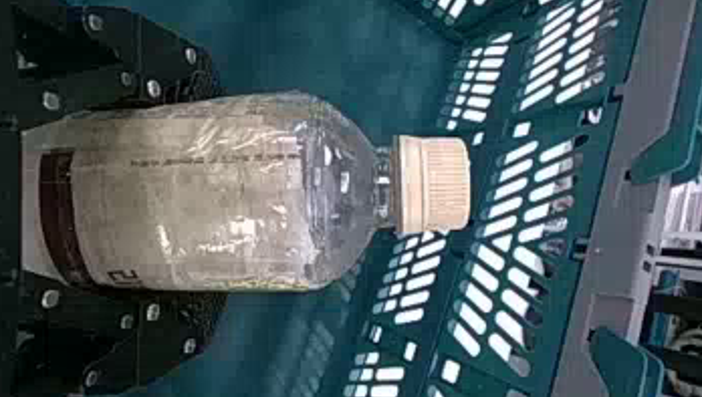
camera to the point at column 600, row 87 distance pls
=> 249 mm
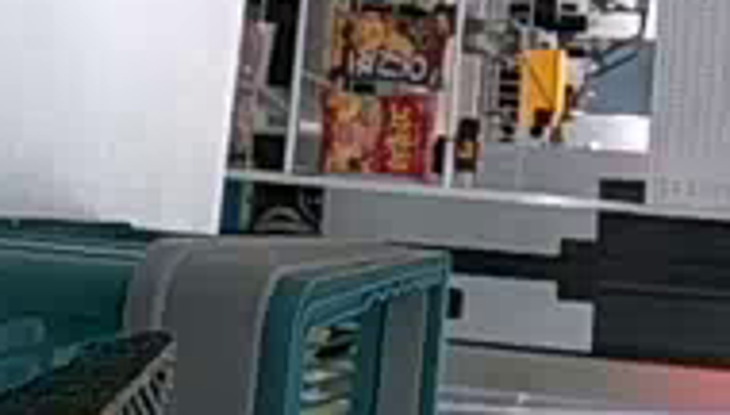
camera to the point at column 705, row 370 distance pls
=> 2104 mm
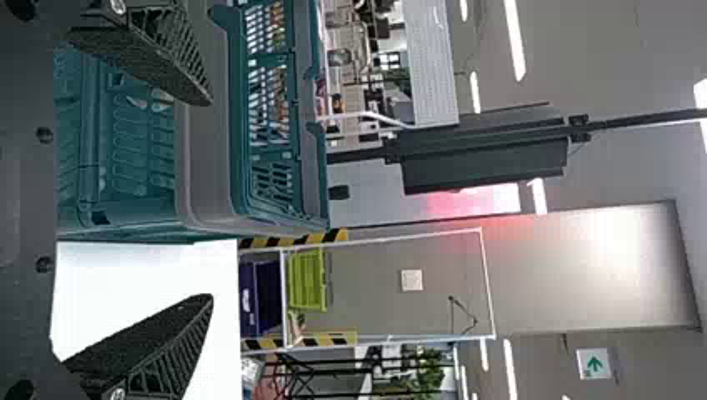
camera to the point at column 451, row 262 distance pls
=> 2172 mm
